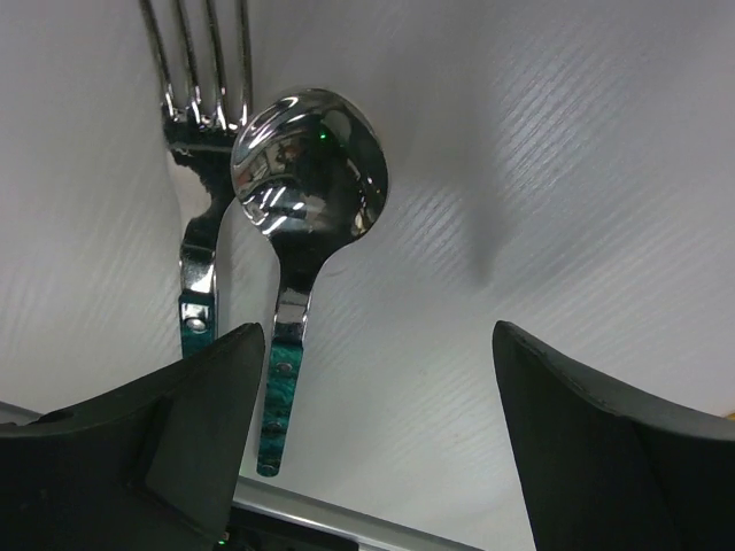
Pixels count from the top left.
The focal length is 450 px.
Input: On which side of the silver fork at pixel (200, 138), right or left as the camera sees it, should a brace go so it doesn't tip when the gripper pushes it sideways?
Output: Left
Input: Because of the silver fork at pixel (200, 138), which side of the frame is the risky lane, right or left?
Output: Left
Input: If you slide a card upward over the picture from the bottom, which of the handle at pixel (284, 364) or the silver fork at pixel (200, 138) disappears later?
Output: The silver fork
